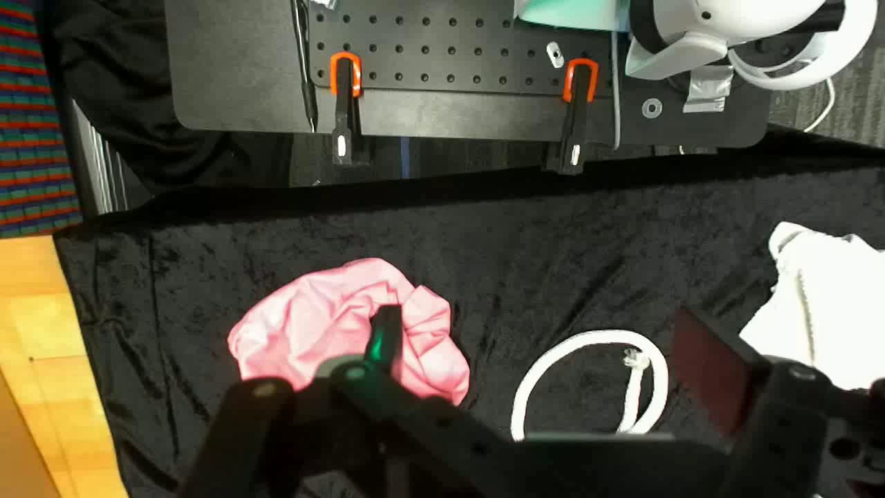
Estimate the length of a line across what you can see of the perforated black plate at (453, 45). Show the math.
Actual size ≈ 28.7 cm
Edges: (310, 41), (609, 49)
Apparent size = √((609 - 310)² + (49 - 41)²) = 299 px
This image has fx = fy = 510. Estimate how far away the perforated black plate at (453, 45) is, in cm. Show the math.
Depth = focal length × actual size / apparent size = 510 × 28.7 / 299 = 49.0 cm
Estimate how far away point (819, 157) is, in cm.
52.9
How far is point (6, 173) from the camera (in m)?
1.160
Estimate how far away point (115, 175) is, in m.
1.473
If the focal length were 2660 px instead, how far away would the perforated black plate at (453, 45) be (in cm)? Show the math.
Depth = focal length × actual size / apparent size = 2660 × 28.7 / 299 = 255.3 cm
